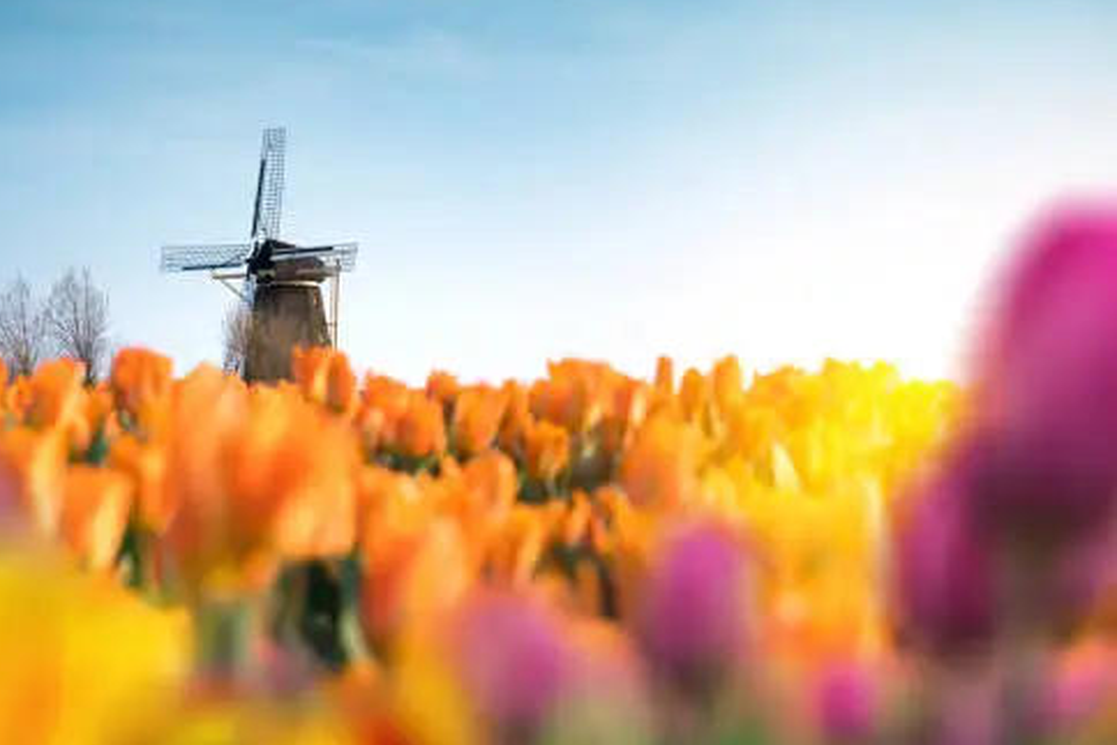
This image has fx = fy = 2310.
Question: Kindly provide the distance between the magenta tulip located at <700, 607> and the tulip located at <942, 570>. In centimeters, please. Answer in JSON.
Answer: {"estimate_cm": 8.7}

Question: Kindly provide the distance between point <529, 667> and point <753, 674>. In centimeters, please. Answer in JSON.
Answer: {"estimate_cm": 8.7}

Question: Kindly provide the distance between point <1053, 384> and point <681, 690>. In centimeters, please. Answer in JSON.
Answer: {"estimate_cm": 19.8}

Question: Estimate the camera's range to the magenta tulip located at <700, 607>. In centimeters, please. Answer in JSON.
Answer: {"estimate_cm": 82.0}

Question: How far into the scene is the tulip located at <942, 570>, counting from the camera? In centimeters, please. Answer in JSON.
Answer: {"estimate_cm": 78.4}

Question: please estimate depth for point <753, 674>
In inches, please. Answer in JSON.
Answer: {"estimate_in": 32.3}

